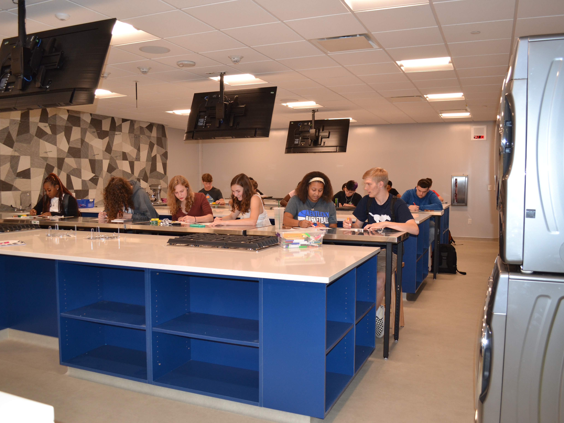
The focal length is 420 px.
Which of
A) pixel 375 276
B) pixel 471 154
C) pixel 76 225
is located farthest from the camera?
pixel 471 154

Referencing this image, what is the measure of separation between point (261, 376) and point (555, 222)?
167 cm

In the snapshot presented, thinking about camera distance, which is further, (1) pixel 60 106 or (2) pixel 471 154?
(2) pixel 471 154

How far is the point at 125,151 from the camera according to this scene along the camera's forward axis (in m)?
9.91

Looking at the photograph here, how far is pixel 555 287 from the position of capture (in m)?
1.14

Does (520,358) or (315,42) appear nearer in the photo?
(520,358)

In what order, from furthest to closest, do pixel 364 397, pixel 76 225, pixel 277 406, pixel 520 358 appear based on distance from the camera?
pixel 76 225
pixel 364 397
pixel 277 406
pixel 520 358

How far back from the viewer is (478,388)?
127 cm

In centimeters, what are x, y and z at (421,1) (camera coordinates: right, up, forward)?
(114, 171, 348)

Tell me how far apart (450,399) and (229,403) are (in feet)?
4.49

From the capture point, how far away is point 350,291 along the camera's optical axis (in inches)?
105

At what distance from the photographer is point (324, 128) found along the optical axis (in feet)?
26.0

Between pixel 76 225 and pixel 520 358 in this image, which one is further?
pixel 76 225

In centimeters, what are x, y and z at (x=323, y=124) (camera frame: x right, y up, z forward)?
(77, 161, 793)

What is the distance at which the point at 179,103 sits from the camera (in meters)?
7.80

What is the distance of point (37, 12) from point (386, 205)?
11.6 feet

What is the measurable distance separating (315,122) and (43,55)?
17.5 feet

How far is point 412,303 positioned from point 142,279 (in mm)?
3181

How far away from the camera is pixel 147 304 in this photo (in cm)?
251

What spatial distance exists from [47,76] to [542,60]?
3.33 meters

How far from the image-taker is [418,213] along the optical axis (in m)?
5.90

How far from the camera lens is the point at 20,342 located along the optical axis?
11.8ft

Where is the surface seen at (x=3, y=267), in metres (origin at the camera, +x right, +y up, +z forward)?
(-2.45, -0.49, 3.67)
